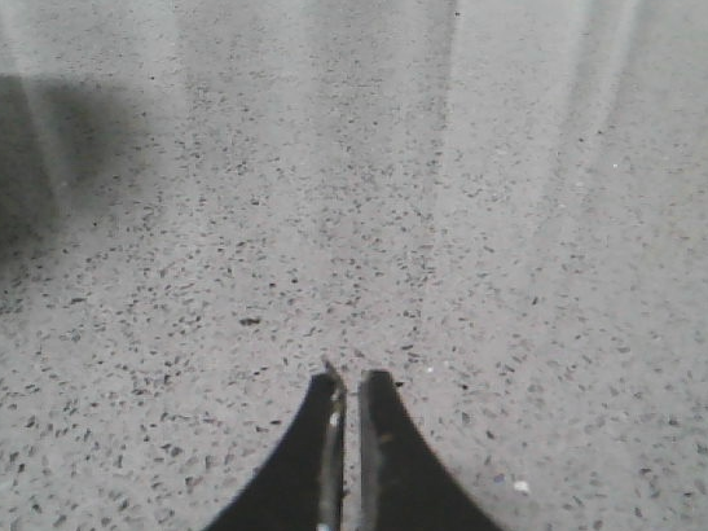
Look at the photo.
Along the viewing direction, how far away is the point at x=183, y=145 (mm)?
275 mm
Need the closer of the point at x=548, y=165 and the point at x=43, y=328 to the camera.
The point at x=43, y=328
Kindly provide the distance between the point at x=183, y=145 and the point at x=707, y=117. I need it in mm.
247 mm
